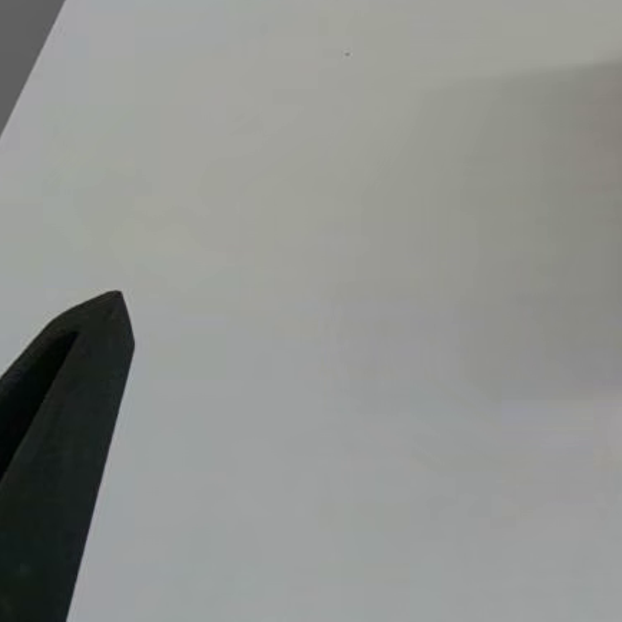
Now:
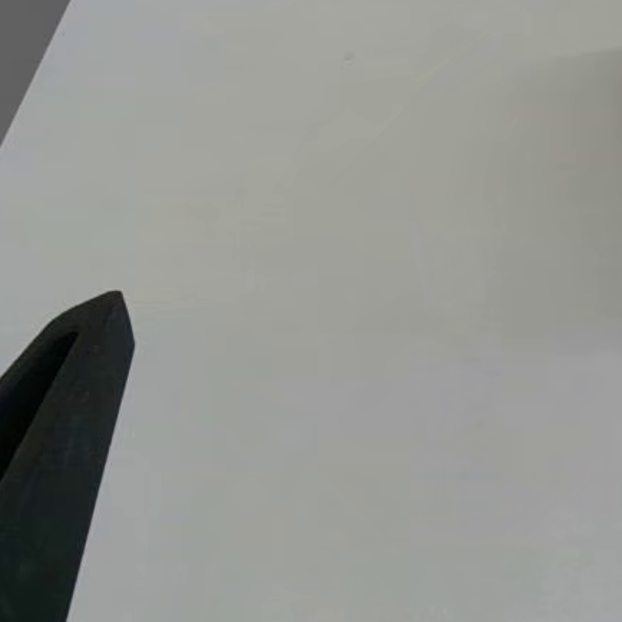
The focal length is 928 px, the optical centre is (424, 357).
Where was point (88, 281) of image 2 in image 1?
[84, 282]
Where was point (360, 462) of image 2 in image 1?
[364, 464]
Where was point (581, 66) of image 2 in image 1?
[587, 61]
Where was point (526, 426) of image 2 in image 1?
[533, 428]
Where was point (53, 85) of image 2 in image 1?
[52, 79]
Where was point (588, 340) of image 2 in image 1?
[596, 340]
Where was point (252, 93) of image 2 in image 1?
[254, 88]
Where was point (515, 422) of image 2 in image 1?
[521, 424]
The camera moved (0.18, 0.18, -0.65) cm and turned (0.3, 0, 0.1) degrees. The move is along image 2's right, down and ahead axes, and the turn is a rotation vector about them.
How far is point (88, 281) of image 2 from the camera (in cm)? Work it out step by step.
In image 1: (84, 282)
Lens distortion: small
Without the rotation = (84, 282) rotated by (-0.3, 0, -0.1) degrees = (84, 287)
Disparity in y = 287 − 281 = 6 px, too small to triangulate
Depth ≈ 41.7 cm
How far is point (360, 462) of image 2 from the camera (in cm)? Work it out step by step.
In image 1: (364, 464)
Lens distortion: small
Without the rotation = (364, 464) rotated by (-0.3, 0, -0.1) degrees = (364, 469)
Disparity in y = 469 − 462 = 7 px, too small to triangulate
Depth ≈ 33.5 cm
